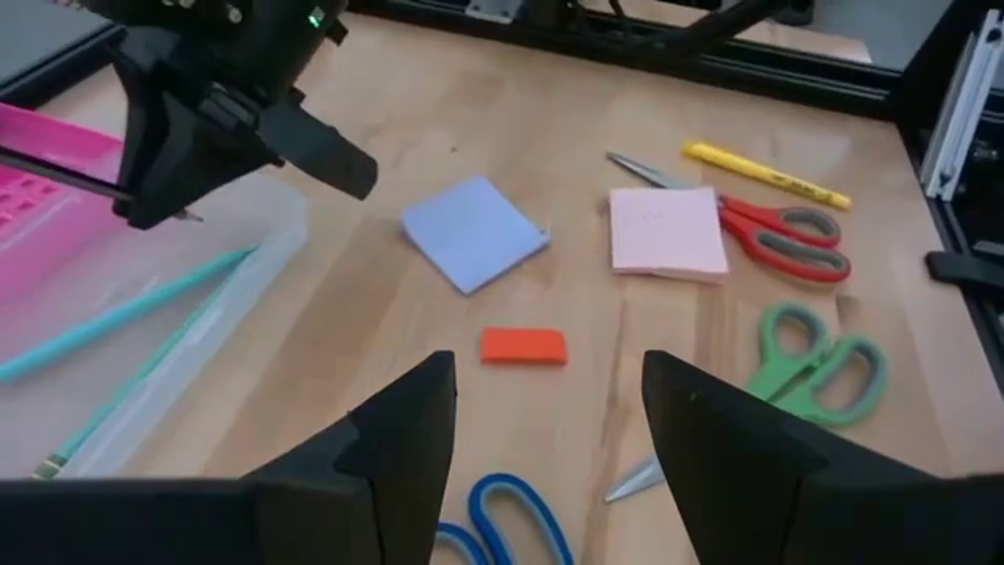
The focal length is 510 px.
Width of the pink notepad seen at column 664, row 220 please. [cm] ~7.5 centimetres
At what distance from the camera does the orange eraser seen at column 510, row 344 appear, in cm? ~29.5 centimetres
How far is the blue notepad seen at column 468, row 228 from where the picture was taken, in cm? ~35.2 centimetres
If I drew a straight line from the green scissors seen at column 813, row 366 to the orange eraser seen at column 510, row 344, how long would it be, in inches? ~7.0 inches
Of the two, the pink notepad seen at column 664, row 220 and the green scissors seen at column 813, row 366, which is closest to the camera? the green scissors
